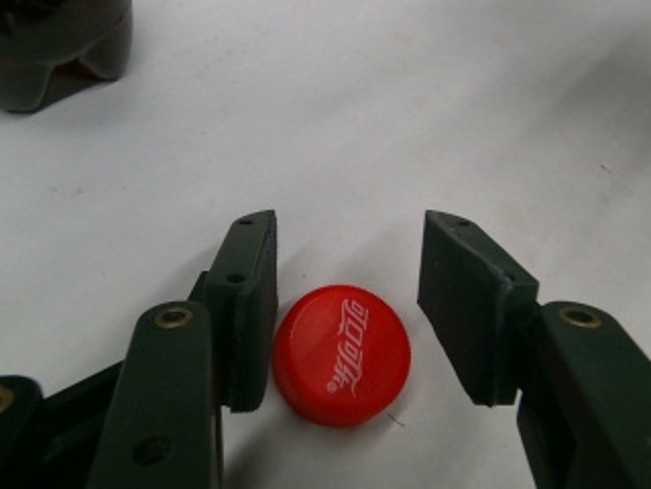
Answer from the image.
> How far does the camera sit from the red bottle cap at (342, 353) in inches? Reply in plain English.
The camera is 3.7 inches from the red bottle cap at (342, 353).
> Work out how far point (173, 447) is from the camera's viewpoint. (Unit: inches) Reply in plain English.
Close to 1.9 inches.
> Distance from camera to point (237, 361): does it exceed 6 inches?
no
